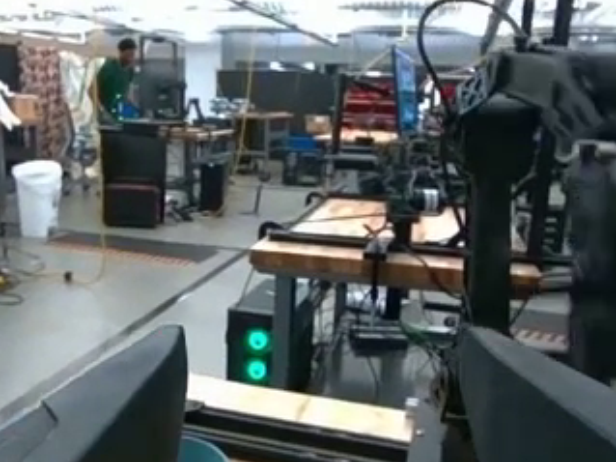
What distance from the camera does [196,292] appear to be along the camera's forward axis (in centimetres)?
399.4

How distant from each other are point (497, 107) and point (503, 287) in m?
0.177

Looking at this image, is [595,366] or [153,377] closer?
[153,377]

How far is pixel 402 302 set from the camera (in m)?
2.973

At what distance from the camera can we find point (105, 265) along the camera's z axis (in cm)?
457.4

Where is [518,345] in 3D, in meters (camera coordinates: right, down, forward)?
(0.032, 0.018, 0.097)

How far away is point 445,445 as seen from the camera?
662 millimetres

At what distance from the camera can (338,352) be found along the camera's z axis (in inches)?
107.20

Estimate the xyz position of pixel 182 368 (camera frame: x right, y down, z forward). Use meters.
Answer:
(-0.020, 0.022, 0.097)

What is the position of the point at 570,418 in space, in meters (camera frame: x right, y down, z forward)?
(0.031, 0.022, 0.075)

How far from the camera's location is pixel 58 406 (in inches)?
2.80

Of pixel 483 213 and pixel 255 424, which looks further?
pixel 255 424

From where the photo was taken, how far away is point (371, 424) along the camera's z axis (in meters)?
0.789

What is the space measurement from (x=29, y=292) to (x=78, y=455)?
4220 millimetres

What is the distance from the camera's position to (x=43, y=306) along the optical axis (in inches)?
144.46

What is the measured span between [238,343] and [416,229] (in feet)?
2.562

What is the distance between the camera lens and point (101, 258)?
4742mm

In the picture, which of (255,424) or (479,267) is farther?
(255,424)

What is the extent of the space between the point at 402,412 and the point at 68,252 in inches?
177.69

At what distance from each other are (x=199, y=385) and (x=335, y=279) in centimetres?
89.5

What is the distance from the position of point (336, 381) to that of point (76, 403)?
2.513 m

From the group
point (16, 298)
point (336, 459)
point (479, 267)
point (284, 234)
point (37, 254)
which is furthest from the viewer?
point (37, 254)

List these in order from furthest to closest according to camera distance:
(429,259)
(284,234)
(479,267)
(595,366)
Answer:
(284,234) → (429,259) → (479,267) → (595,366)
